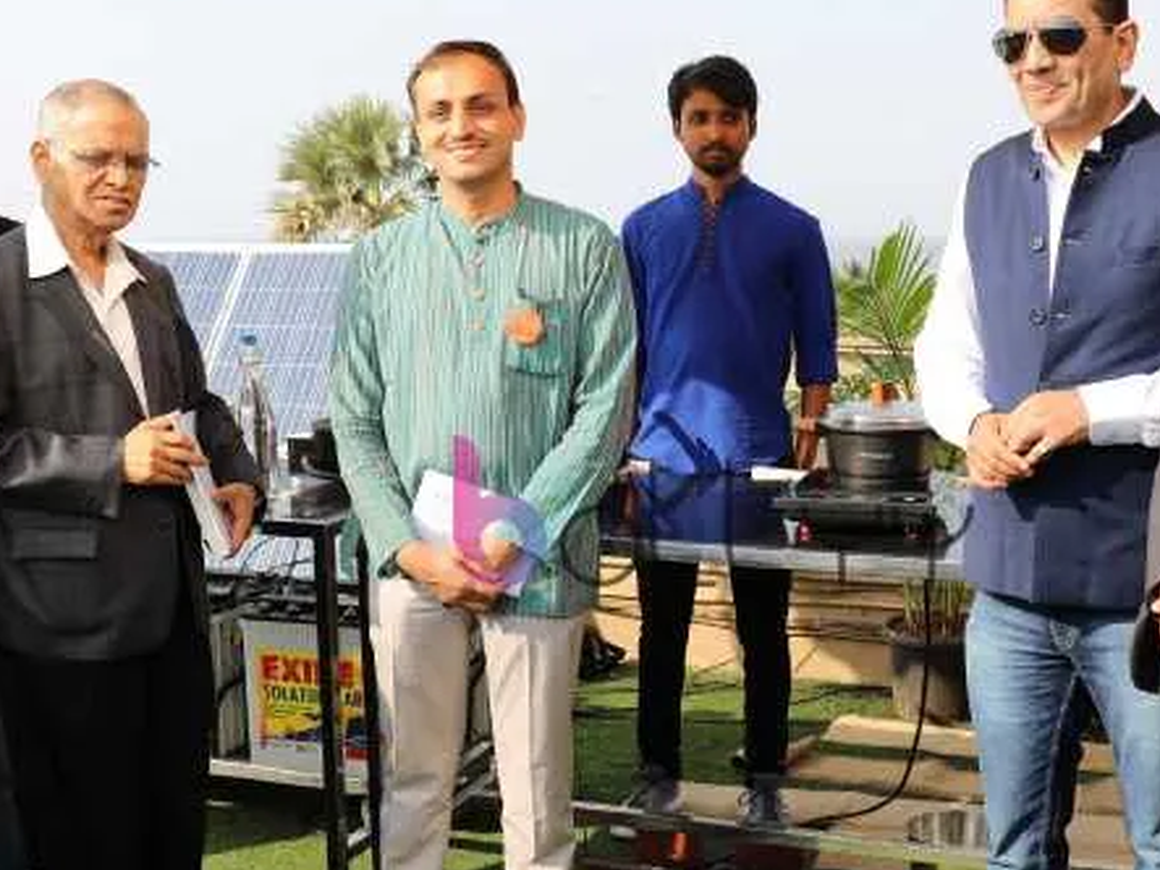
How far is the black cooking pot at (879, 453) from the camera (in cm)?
336.3
